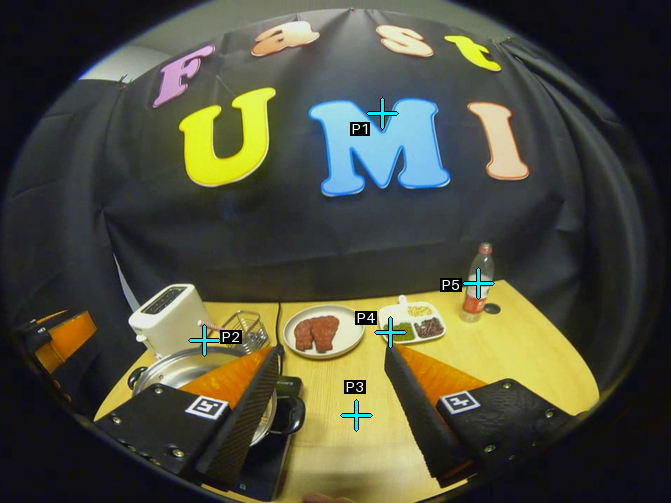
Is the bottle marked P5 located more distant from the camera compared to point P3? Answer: Yes.
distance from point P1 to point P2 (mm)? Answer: About 843 millimeters.
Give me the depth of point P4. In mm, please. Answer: About 493 millimeters.
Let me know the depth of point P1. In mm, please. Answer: About 475 millimeters.
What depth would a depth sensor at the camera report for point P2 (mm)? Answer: About 491 millimeters.
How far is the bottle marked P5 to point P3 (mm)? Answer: About 415 millimeters.
